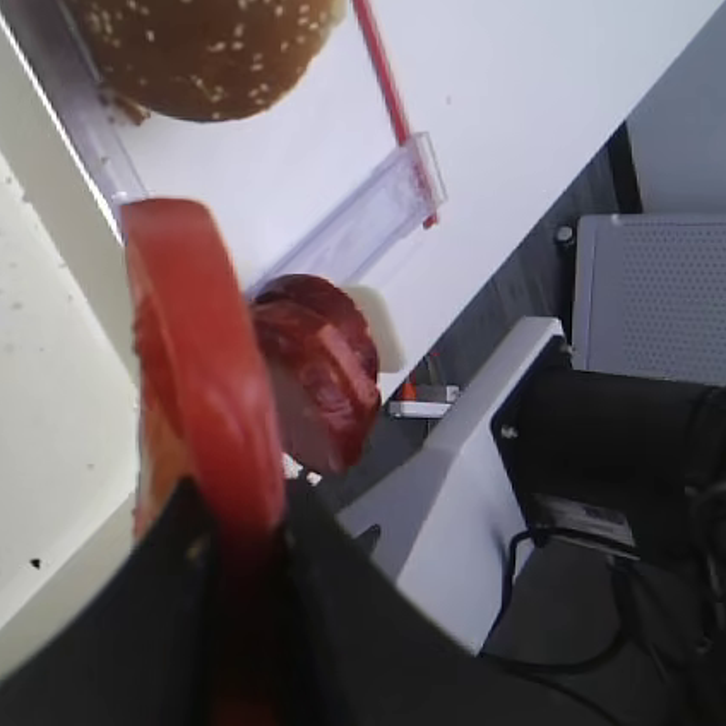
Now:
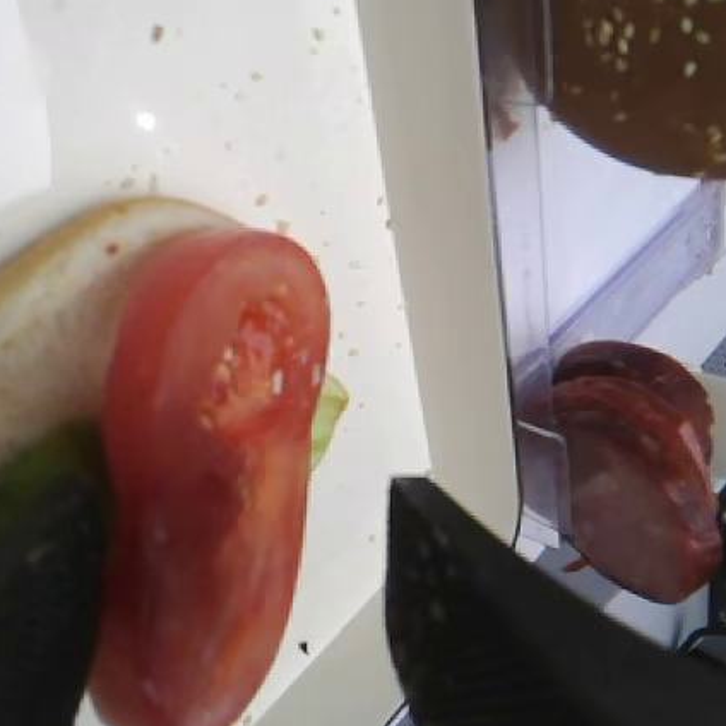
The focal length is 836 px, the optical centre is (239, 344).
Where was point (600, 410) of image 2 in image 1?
[253, 325]
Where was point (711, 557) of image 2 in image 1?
[345, 422]
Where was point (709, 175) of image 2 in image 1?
[223, 115]
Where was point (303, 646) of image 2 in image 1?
[36, 563]
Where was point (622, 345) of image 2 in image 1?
[288, 276]
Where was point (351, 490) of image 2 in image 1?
[53, 422]
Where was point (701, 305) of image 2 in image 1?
[444, 251]
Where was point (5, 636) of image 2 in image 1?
on the gripper
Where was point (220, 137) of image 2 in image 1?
out of view
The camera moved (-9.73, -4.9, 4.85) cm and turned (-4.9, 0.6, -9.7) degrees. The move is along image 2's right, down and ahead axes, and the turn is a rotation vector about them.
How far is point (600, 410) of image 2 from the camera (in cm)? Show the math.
Match in image 1: (253, 325)
Lens distortion: small
Corrected for the turn = (253, 325) rotated by (4.9, -0.6, 9.7) degrees = (253, 255)
Parallax in x = 253 - 600 = -347 px
Pixels from centre = 253 - 239 = 14 px
Depth = (focal length * move right - pixels from centre * move ahead) / parallax = (836 * (-9.73) - 14 * 4.85) / (-347) = (-8134.28 - 67.9) / (-347) = -8202.18 / (-347) = 23.6 cm
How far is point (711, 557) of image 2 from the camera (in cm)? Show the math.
Match in image 1: (345, 422)
Lens distortion: small
Corrected for the turn = (345, 422) rotated by (4.9, -0.6, 9.7) degrees = (327, 366)
Parallax in x = 327 - 711 = -384 px
Pixels from centre = 327 - 239 = 88 px
Depth = (focal length * move right - pixels from centre * move ahead) / parallax = (836 * (-9.73) - 88 * 4.85) / (-384) = (-8134.28 - 426.8) / (-384) = -8561.08 / (-384) = 22.3 cm
